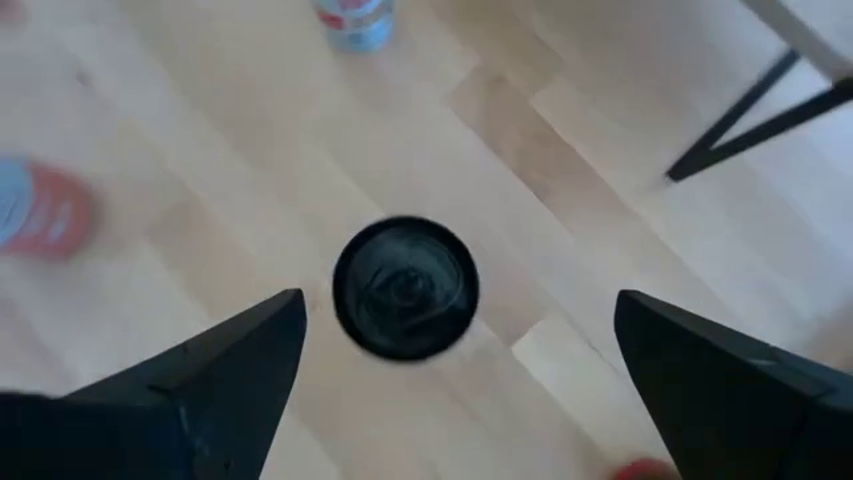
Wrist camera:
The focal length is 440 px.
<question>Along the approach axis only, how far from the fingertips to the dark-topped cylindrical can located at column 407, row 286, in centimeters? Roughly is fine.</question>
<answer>19 cm along the approach axis.</answer>
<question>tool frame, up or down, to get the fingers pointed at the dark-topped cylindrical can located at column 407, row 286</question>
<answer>It's down in the gripper's frame.</answer>
